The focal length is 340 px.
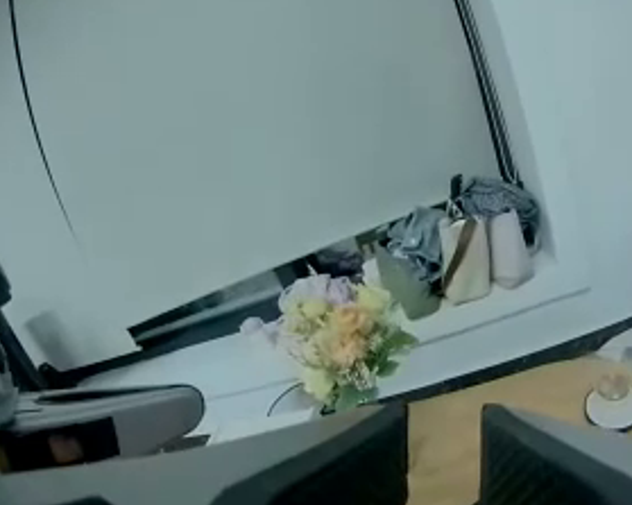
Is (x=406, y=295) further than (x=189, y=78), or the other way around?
(x=189, y=78)

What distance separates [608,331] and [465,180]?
0.730m

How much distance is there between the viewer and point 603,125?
647mm

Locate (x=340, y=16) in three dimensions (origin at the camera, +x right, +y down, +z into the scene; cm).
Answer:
(3.0, -72.0, 96.2)

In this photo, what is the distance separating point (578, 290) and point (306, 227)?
3.024ft

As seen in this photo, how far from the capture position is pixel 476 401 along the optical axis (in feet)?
1.784

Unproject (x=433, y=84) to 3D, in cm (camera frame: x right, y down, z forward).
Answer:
(33.6, -53.1, 96.7)

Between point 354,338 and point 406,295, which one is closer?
point 354,338

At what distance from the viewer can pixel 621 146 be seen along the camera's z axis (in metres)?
0.646

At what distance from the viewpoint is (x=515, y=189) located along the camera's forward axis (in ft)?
2.909

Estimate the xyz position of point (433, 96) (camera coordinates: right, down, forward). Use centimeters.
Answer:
(34.0, -49.8, 97.9)

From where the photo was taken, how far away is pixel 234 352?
4.458 feet

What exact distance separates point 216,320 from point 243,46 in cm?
112.6

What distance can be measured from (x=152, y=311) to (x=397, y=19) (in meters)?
1.414

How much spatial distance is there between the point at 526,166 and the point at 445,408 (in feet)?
2.334

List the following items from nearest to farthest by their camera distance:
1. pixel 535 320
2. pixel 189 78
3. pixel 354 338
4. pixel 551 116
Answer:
pixel 354 338, pixel 551 116, pixel 535 320, pixel 189 78

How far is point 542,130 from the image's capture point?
0.708 meters

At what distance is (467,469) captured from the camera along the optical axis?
0.444 m

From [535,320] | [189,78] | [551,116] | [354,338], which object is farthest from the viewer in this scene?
[189,78]

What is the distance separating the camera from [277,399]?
3.829 ft

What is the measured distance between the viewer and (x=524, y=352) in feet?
3.071

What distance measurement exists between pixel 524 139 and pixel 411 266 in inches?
19.16

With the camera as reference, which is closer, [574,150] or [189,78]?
[574,150]
